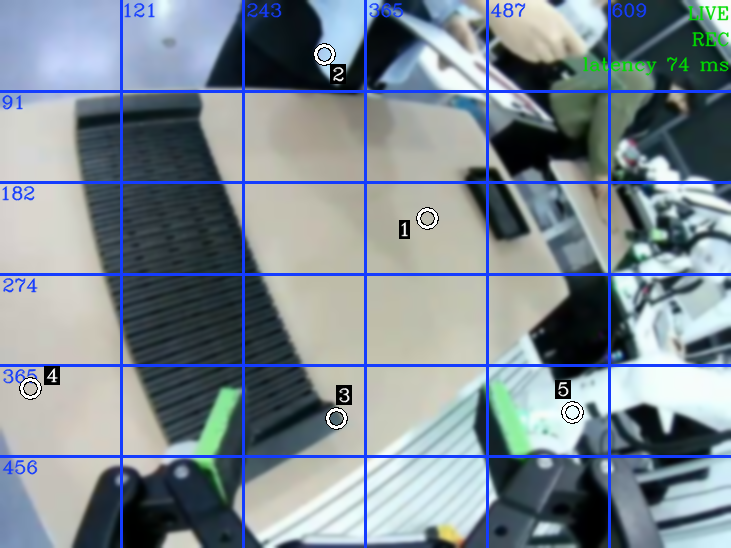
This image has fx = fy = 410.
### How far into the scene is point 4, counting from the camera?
About 29.4cm

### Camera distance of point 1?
About 77.2cm

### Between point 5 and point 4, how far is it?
About 104.5cm

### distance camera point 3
About 44.1cm

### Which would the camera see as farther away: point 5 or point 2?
Point 5

